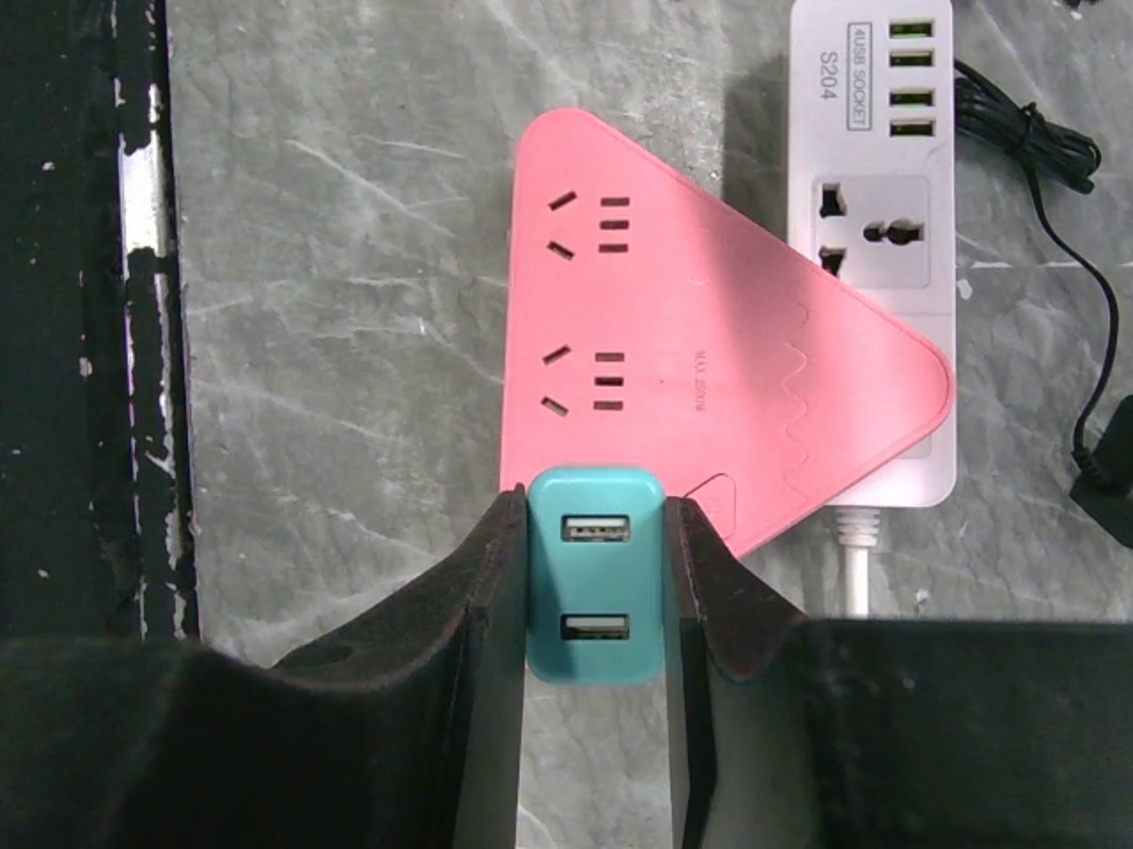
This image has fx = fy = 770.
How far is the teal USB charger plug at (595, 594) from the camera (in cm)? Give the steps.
Actual span ≈ 4.0 cm
Opposite edges: (595, 685), (597, 467)
Apparent span = √((597 − 595)² + (685 − 467)²) = 218 px
Distance = focal length × actual span ÷ apparent span = 770 × 4.0 ÷ 218 = 14.1 cm
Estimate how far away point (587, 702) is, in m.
0.23
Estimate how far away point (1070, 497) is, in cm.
28.6
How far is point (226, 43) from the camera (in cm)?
21.8
